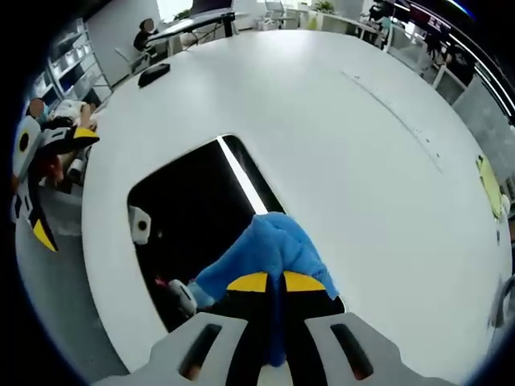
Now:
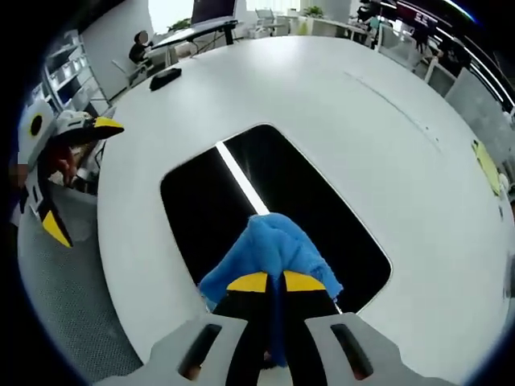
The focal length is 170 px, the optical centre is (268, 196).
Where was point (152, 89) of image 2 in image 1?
[140, 86]
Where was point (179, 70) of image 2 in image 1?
[168, 66]
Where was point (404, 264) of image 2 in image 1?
[365, 306]
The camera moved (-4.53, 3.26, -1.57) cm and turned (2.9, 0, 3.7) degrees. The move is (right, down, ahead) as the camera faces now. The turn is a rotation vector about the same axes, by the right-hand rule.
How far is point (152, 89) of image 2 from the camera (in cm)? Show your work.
Same point in image 1: (140, 86)
Lens distortion: too large to triangulate
Depth ~ 30.9 cm
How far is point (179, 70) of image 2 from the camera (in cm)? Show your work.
Same point in image 1: (168, 66)
Lens distortion: too large to triangulate
Depth ~ 32.0 cm
